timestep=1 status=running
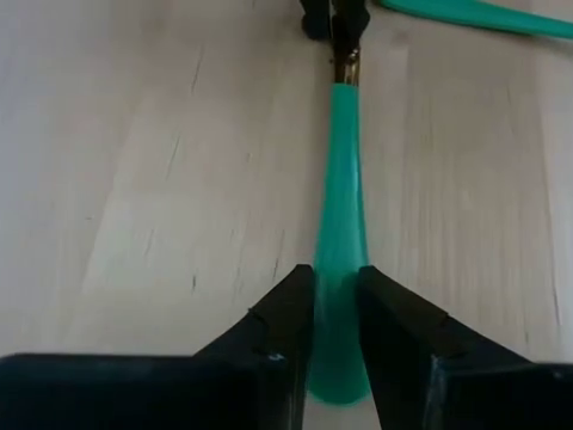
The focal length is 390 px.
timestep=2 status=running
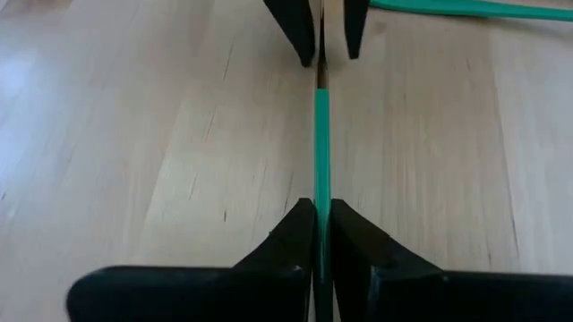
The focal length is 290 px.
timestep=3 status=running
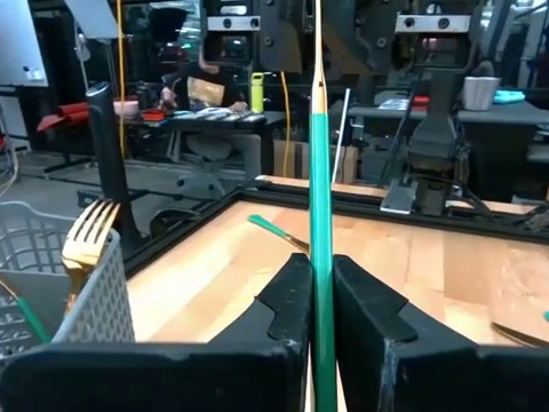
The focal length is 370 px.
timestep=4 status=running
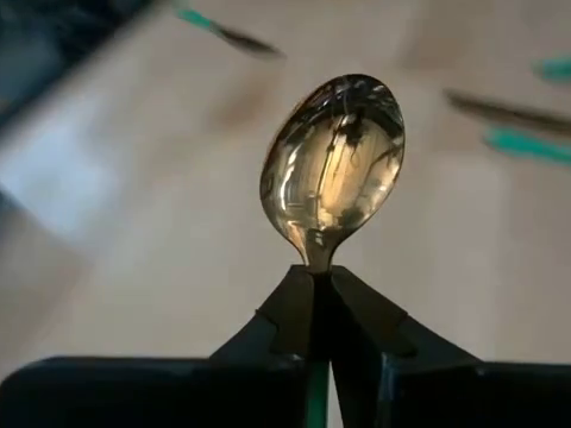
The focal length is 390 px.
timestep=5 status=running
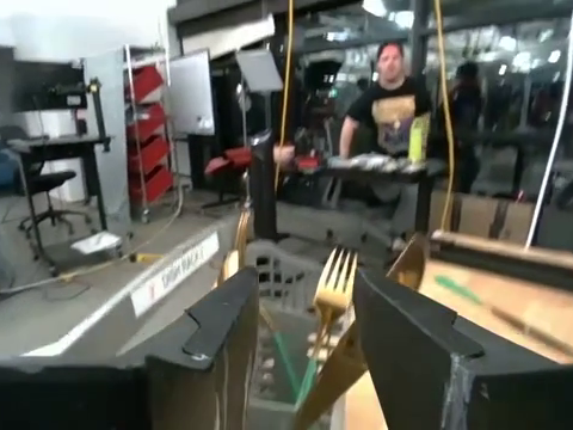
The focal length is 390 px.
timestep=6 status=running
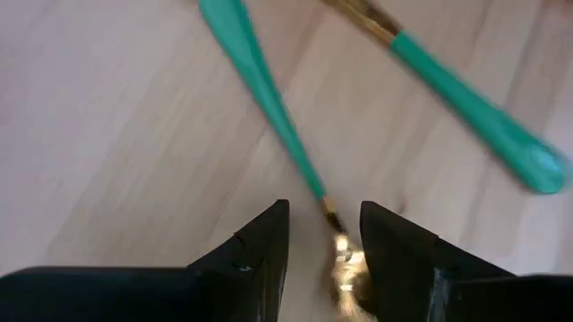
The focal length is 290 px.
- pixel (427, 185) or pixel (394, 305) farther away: Pixel (427, 185)
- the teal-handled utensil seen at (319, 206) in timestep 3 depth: 101 millimetres
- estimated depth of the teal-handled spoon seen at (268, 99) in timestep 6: 110 millimetres
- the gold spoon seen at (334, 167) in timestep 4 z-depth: 106 millimetres
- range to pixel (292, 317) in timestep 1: 75 millimetres
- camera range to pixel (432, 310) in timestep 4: 192 millimetres
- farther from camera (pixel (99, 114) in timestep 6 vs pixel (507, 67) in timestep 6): Pixel (507, 67) in timestep 6
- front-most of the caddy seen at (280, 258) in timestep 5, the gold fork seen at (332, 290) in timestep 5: The gold fork
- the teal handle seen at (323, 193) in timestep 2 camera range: 98 millimetres
